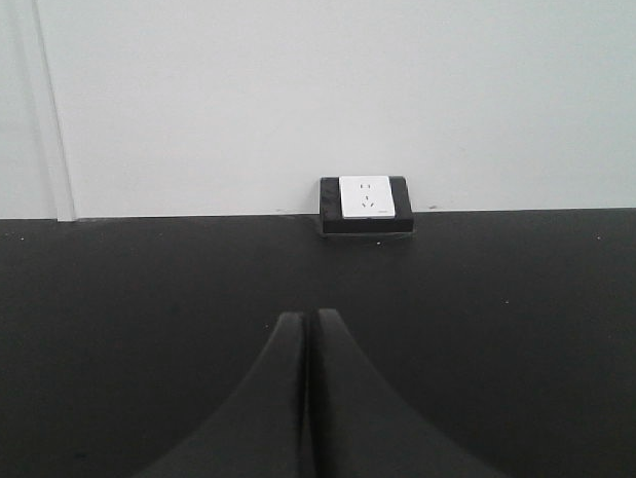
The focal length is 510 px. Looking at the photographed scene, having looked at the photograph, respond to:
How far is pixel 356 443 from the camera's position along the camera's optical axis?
0.072m

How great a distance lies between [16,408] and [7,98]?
54.6cm

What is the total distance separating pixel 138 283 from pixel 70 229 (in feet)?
0.789

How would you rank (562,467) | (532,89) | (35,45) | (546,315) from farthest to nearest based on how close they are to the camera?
(532,89) → (35,45) → (546,315) → (562,467)

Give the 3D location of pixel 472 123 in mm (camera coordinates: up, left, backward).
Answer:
(191, -254, -836)

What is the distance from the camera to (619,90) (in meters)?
0.830

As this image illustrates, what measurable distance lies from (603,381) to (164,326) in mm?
435

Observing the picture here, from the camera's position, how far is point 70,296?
586mm

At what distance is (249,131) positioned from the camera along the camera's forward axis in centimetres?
79.6

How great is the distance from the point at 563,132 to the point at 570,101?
51 mm

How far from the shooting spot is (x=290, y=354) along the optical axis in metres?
0.100

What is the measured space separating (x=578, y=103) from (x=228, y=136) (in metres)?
0.573

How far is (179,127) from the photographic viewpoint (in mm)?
782

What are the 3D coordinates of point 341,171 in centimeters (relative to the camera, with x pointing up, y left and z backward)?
(11.4, -4.0, -84.6)

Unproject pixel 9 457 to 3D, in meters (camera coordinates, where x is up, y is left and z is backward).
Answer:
(-0.159, 0.224, -0.372)

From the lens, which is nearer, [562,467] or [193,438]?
[193,438]

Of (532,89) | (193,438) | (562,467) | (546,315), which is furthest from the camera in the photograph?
(532,89)

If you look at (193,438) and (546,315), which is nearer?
(193,438)

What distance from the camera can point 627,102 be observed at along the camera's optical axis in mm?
840

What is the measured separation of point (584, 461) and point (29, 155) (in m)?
0.836

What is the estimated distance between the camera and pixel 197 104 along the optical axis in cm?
76.9

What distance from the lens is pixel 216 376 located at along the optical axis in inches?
18.27

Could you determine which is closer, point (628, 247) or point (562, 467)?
point (562, 467)
